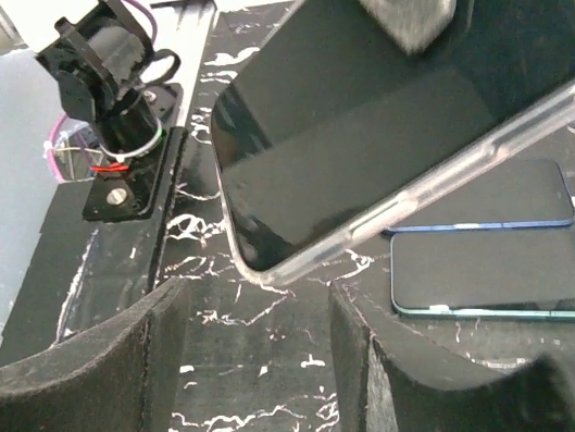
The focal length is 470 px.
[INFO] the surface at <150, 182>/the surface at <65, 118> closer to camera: the surface at <150, 182>
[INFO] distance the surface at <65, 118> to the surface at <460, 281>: 19 inches
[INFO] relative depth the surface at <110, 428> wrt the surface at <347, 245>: -2 inches
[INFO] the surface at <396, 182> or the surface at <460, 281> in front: the surface at <396, 182>
